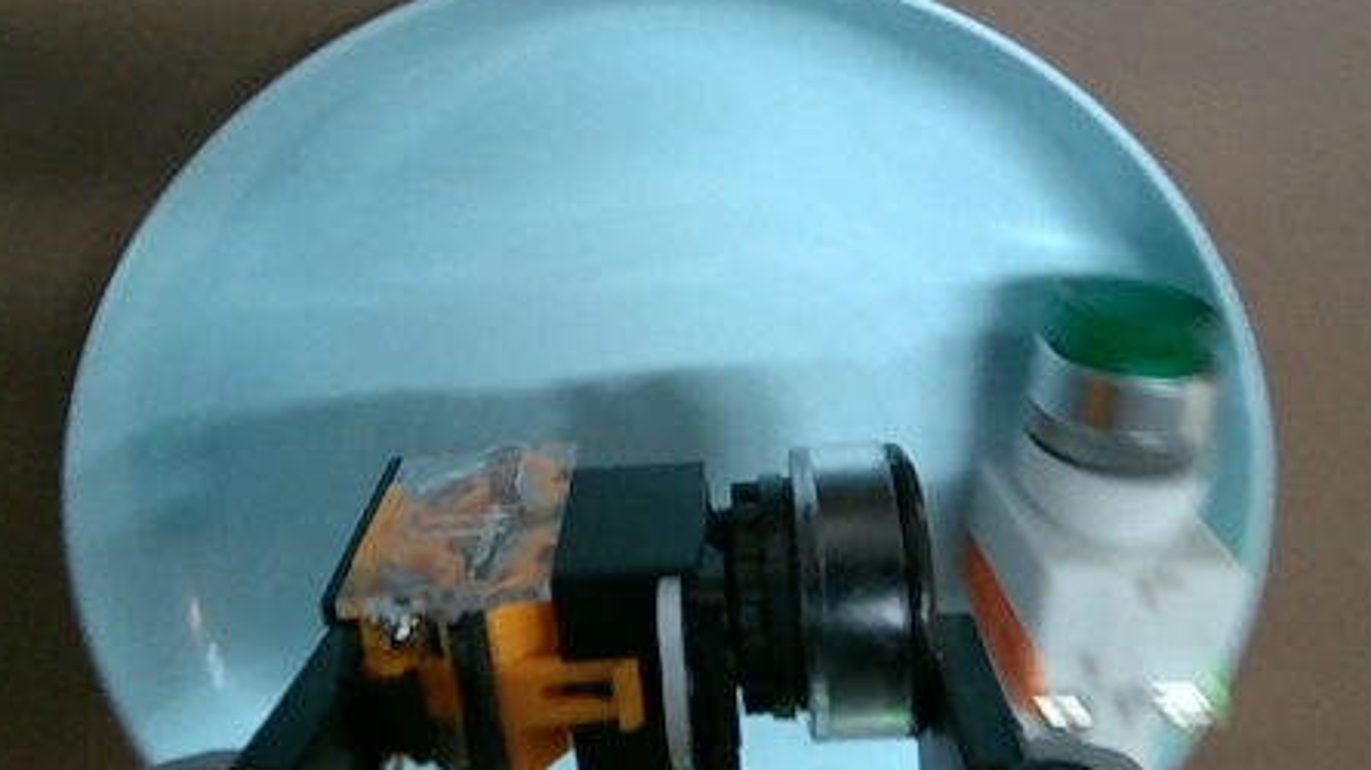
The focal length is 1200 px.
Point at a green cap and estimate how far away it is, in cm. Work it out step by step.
Position in the image: (1110, 324)
Edges: (1049, 315), (1208, 338)
Apparent span = √((1208 − 1049)² + (338 − 315)²) = 161 px
Real span ≈ 2.3 cm
Distance = focal length × real span / apparent span = 1200 × 2.3 / 161 = 17.1 cm
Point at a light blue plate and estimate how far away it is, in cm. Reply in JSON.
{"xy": [639, 204], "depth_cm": 18.3}
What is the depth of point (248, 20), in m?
0.17
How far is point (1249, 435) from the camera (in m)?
0.18
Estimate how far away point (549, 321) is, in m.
0.19
